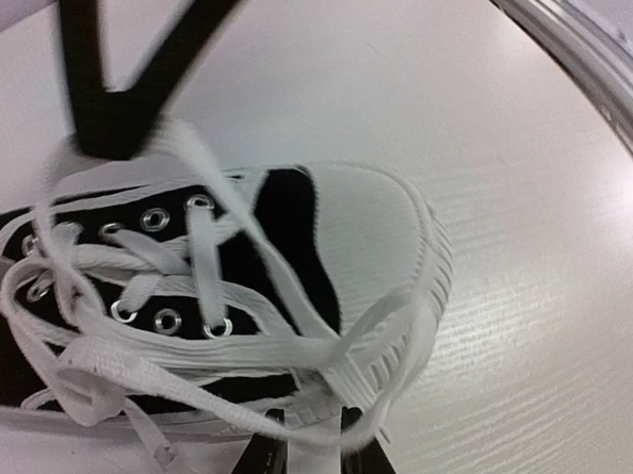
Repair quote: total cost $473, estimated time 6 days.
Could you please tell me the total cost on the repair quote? The total cost is $473.
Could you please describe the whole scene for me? A black and white lace-up shoe lies on a pale, smooth surface, with its white laces looped loosely over it. A blurry dark gripper part reaches in from the top left and appears to be holding or touching a lace, while more dark gripper parts show at the bottom edge. A greyish rail or edge runs across the top right corner.
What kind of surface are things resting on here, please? They are resting on a smooth, pale, slightly shiny surface.
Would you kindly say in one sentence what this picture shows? It shows a close-up of a black and white sneaker with loose white laces, with dark gripper parts at the edges of the view.
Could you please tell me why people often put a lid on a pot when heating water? A lid traps heat and steam, so the water boils faster and uses less energy.
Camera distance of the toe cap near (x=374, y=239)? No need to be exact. 12 cm.
